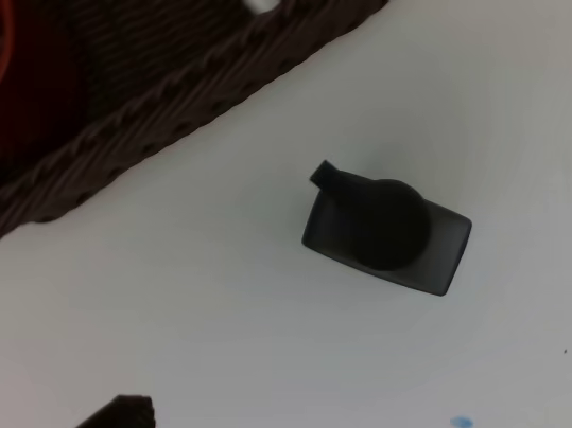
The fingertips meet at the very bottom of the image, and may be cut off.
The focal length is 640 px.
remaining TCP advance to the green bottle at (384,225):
0.09 metres
